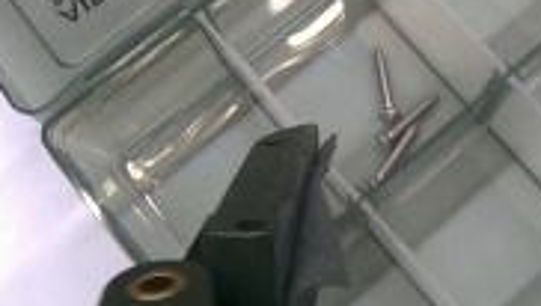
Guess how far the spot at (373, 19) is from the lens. 8.0 inches
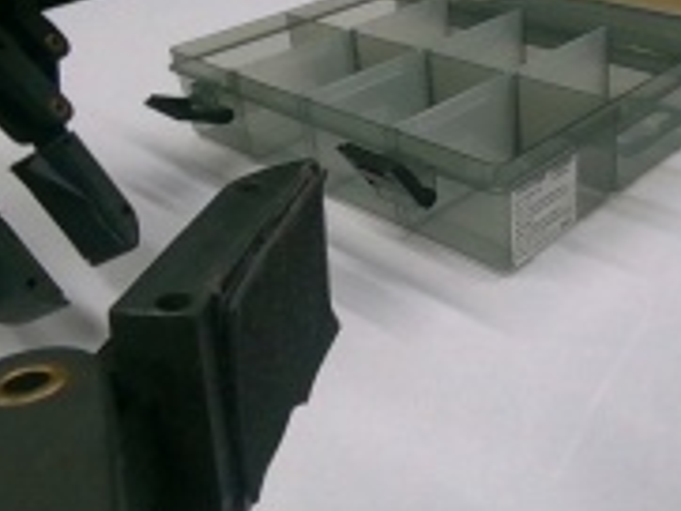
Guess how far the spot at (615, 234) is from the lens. 10.9 inches
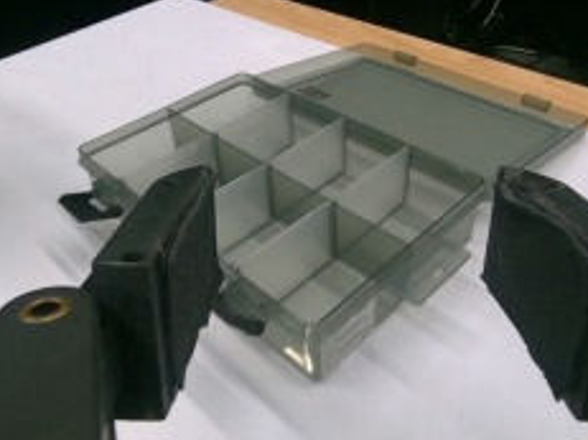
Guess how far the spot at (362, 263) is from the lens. 11.1 inches
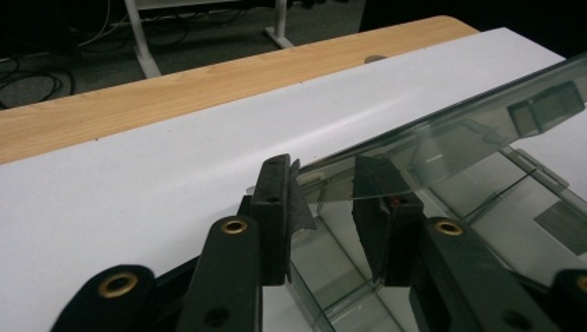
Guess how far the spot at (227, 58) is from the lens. 63.3 inches
